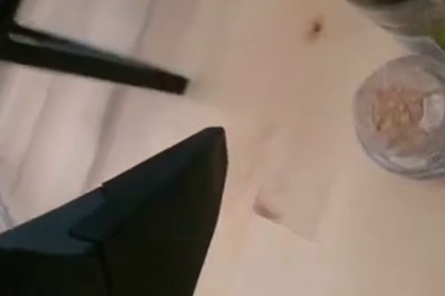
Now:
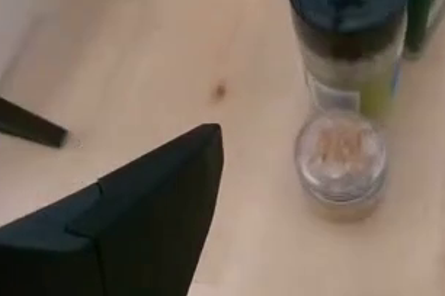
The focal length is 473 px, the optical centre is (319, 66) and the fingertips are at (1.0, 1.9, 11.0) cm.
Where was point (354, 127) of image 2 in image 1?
[416, 87]
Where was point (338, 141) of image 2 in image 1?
[395, 105]
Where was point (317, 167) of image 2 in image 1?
[375, 138]
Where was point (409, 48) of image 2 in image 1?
out of view
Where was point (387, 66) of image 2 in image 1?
out of view
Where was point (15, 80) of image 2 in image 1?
[150, 31]
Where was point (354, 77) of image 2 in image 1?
[413, 21]
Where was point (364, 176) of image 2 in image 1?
[433, 148]
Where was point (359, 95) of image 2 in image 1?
[433, 39]
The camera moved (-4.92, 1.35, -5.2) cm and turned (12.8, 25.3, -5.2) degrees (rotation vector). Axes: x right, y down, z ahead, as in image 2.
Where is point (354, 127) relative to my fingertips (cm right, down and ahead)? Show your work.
Match in image 1: (416, 87)
Lens distortion: small
Without the rotation = (416, 87) rotated by (-12.8, -25.3, 5.2) degrees = (195, 197)
Parallax in x = 195 - 354 = -159 px
Pixels from centre = 195 - 319 = -124 px
Depth = (focal length × move right - pixels from centre × move ahead) / parallax = (473 × (-4.92) - (-124) × (-5.2)) / (-159) = (-2327.16 - 644.8) / (-159) = -2971.96 / (-159) = 18.7 cm
Right of the camera = (x - centre x) × depth / focal length = (354 - 319) × 18.7 / 473 = 1.4 cm
Down from the camera = (y - centre y) × depth / focal length = (127 - 66) × 18.7 / 473 = 2.4 cm
Offset = (right, down, depth) - fingertips = (1.4, 2.4, 18.7) - (1.0, 1.9, 11.0) = (0.4, 0.5, 7.7) cm
Would the fingertips close on that exact spot? no
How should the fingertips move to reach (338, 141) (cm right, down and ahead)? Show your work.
Match in image 1: (395, 105)
Lens distortion: small
Without the rotation = (395, 105) rotated by (-12.8, -25.3, 5.2) degrees = (170, 217)
Parallax in x = 170 - 338 = -168 px
Pixels from centre = 170 - 319 = -149 px
Depth = (focal length × move right - pixels from centre × move ahead) / parallax = (473 × (-4.92) - (-149) × (-5.2)) / (-168) = (-2327.16 - 774.8) / (-168) = -3101.96 / (-168) = 18.5 cm
Right of the camera = (x - centre x) × depth / focal length = (338 - 319) × 18.5 / 473 = 0.7 cm
Down from the camera = (y - centre y) × depth / focal length = (141 - 66) × 18.5 / 473 = 2.9 cm
Offset = (right, down, depth) - fingertips = (0.7, 2.9, 18.5) - (1.0, 1.9, 11.0) = (-0.3, 1.0, 7.5) cm
Would the fingertips close on that exact spot? no
